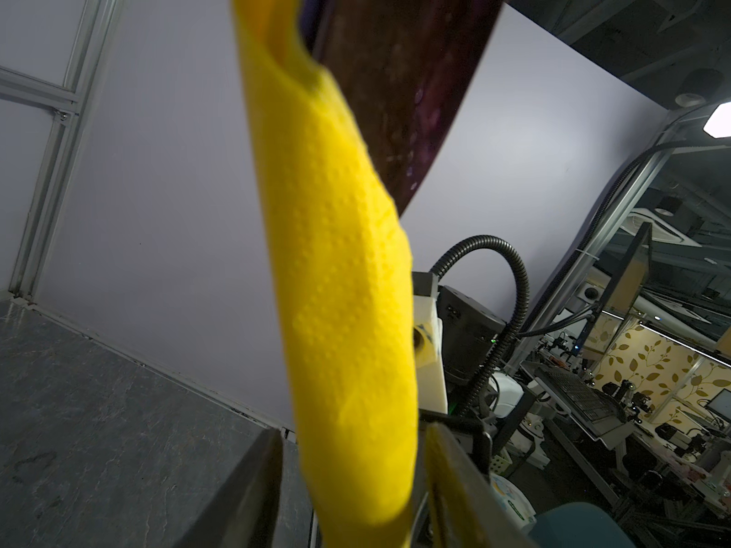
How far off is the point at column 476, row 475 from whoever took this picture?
7.5 cm

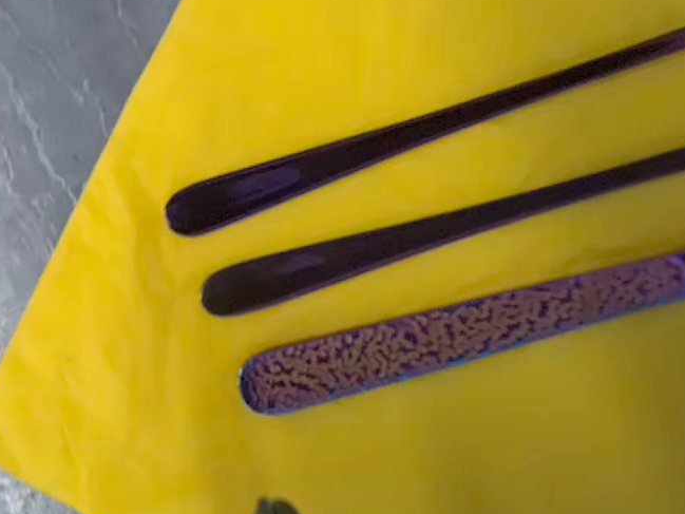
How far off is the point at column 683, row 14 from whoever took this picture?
19.7 cm

